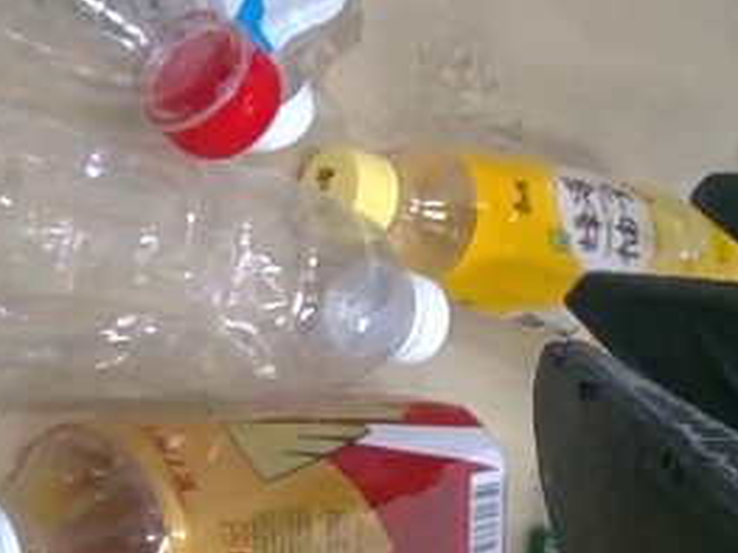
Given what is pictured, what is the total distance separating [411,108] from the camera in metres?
0.45

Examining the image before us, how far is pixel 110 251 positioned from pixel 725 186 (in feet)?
0.75

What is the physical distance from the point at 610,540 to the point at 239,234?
193 millimetres

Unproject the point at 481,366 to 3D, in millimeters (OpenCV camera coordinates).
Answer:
(43, 34, 487)

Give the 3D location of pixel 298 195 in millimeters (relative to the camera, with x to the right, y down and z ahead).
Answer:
(-20, -23, 333)

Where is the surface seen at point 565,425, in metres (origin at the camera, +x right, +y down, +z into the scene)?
(0.021, 0.016, 0.139)

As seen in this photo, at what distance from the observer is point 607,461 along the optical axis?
0.12m

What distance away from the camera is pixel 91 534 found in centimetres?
28.5

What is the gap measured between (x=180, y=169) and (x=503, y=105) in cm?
22.9

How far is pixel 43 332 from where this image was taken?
0.27m

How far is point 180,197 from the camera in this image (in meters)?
0.29

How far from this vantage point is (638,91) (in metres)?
0.58

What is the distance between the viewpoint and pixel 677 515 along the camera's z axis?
106 millimetres

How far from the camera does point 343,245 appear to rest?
1.125 feet

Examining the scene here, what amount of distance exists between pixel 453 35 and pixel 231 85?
0.654 ft

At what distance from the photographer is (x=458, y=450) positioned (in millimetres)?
365
